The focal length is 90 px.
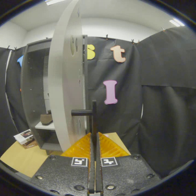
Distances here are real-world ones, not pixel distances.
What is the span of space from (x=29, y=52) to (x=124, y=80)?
1.05m

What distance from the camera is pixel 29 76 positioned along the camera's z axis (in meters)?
0.43

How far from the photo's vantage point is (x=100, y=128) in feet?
3.69

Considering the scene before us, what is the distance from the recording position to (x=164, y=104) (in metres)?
0.72

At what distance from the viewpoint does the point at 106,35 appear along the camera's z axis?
92.1cm

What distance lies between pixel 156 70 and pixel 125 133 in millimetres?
1049

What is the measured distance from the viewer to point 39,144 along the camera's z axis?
0.46 meters

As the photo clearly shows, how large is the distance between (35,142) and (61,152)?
1.001 ft

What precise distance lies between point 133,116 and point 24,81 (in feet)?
4.04

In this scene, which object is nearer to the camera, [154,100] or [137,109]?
[154,100]

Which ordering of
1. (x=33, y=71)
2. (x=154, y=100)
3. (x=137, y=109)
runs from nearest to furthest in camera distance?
(x=33, y=71)
(x=154, y=100)
(x=137, y=109)

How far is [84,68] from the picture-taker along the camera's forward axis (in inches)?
17.03

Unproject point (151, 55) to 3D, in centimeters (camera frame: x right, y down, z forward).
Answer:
(65.3, -57.5, 78.0)

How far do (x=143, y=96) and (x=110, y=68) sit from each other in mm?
593

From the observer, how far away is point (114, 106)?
42.86 inches

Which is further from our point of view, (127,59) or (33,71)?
(127,59)

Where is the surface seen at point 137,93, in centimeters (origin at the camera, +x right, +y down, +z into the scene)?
(51.7, -7.6, 106.1)

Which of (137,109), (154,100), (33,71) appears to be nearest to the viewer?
(33,71)

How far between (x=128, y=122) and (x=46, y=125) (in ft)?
3.33

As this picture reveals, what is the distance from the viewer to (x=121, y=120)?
1.12 meters

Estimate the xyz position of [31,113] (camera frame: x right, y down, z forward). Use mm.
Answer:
(-437, 117, 449)

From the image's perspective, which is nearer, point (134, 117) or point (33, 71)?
point (33, 71)

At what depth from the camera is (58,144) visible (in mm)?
562
